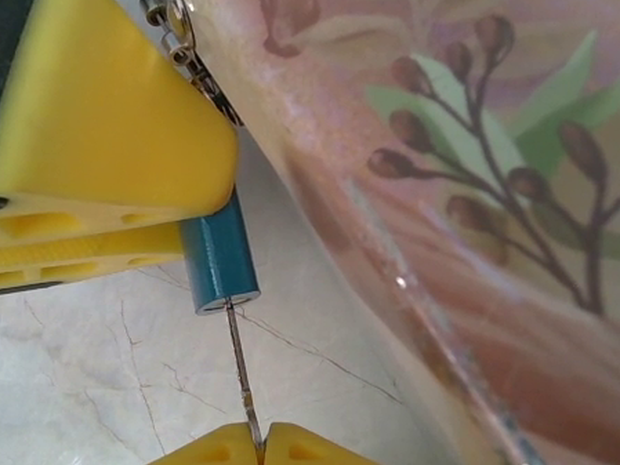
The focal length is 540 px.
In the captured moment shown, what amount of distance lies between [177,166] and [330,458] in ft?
0.157

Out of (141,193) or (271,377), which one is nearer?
(141,193)

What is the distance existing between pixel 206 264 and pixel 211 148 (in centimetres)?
1.8

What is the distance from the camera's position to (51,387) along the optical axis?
0.566 feet

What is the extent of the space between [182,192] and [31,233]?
0.91 inches

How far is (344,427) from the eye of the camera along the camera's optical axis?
0.143 meters

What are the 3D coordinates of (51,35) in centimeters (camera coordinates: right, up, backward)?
(-3.2, 2.5, -6.5)

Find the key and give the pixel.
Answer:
(242, 381)

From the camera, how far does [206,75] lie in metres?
0.086

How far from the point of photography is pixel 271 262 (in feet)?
0.549

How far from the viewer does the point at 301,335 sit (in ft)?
0.511

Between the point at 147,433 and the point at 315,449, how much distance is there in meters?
0.096

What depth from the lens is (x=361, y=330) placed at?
15.2cm

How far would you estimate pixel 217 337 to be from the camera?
0.534 ft

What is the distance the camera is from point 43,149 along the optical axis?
0.203ft

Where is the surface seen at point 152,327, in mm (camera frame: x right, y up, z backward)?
(-51, -31, -170)

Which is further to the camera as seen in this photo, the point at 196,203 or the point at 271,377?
the point at 271,377

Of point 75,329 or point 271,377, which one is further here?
point 75,329
